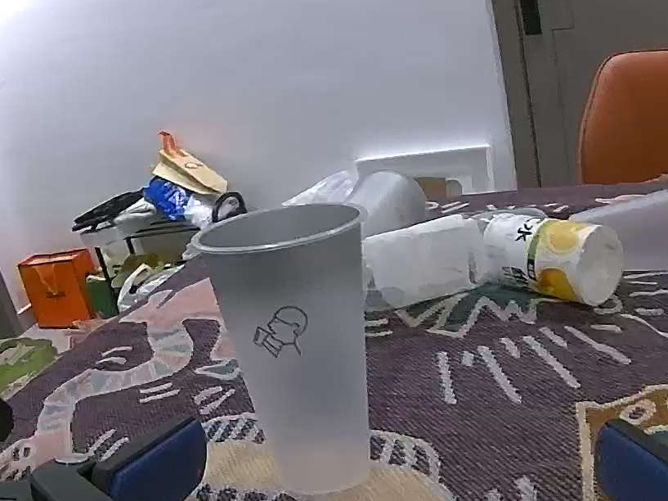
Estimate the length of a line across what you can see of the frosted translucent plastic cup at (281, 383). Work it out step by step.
Real size ≈ 14.7 cm
Edge pixels: (278, 208), (284, 483)
Apparent size = sqrt((284 - 278)^2 + (483 - 208)^2) = 275 px
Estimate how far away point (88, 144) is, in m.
2.22
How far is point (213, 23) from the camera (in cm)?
191.4
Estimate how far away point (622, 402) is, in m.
0.33
